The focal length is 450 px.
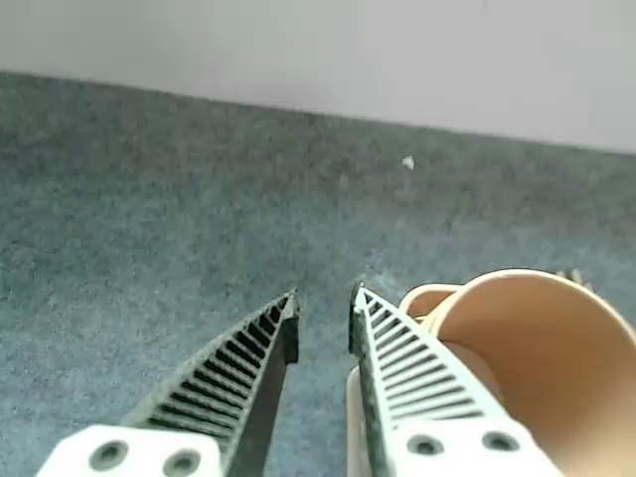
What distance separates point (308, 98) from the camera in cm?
42.0

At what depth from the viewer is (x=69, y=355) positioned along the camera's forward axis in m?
0.308

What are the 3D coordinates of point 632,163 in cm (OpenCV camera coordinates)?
(29.7, -7.1, 42.3)

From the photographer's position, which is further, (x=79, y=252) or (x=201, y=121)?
(x=201, y=121)

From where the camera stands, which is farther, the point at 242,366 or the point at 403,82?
the point at 403,82

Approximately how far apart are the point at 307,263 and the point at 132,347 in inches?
5.45

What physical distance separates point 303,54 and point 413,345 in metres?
0.338

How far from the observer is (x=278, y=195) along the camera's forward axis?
380mm

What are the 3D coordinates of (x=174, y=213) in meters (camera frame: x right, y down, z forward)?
(-0.116, -0.021, 0.365)

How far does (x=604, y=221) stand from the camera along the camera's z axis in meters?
0.391

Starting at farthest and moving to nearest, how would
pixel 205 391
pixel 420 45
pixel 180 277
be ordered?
1. pixel 420 45
2. pixel 180 277
3. pixel 205 391

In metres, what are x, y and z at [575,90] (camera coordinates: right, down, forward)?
(0.227, -0.129, 0.395)

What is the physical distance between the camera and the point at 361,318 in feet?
0.388

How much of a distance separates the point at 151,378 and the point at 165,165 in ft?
0.582

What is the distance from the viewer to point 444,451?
7.2cm

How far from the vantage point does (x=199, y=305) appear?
330 mm

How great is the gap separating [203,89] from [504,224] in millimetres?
298

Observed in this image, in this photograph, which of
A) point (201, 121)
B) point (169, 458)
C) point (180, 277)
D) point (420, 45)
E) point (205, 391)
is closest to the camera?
point (169, 458)

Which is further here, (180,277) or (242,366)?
(180,277)

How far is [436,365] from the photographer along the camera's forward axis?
0.315ft

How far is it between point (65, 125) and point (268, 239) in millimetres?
212

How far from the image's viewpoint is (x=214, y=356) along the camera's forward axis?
4.08 inches

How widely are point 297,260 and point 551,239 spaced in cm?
21.4
